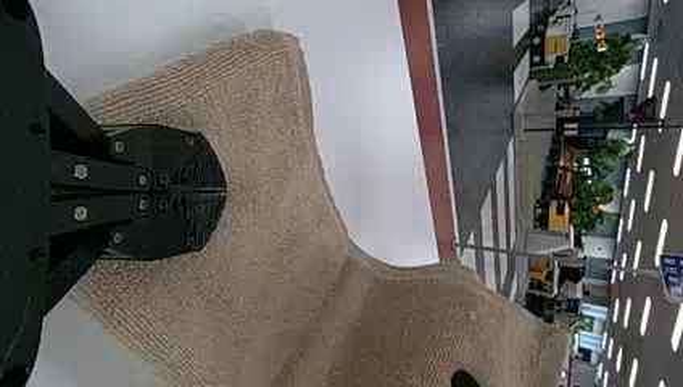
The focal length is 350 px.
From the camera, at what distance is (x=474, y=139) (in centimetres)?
395.8

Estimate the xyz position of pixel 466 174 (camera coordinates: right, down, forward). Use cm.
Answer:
(133.4, -18.4, 373.1)

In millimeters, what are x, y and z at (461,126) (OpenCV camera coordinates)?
(1197, -655, 3479)

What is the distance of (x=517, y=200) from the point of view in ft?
22.107

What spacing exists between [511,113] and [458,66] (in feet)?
10.380

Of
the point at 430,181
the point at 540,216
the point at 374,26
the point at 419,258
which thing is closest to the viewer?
the point at 374,26

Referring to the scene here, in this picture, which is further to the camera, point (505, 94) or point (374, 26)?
point (505, 94)

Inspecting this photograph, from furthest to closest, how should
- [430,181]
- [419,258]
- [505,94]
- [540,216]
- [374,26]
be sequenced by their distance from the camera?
[540,216] → [505,94] → [430,181] → [419,258] → [374,26]

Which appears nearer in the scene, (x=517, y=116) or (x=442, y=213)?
(x=442, y=213)

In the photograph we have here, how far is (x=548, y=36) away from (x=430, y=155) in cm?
641.7

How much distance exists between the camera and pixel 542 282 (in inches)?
308.60

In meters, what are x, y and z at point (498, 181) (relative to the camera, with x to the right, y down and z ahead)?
(2.366, -0.162, 5.247)

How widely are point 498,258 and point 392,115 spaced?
6001mm

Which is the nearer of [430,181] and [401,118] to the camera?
[401,118]

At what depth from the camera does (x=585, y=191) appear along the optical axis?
31.461ft

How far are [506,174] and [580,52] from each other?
4212 millimetres

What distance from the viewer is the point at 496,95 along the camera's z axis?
491.1 centimetres

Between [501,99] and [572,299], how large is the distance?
6.945 metres

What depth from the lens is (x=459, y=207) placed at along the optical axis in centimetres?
360.1

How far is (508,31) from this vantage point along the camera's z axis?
530.8 cm

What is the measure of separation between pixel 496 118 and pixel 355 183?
5168 mm

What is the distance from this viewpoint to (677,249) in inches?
261.68

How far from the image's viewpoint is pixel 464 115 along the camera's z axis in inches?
140.48
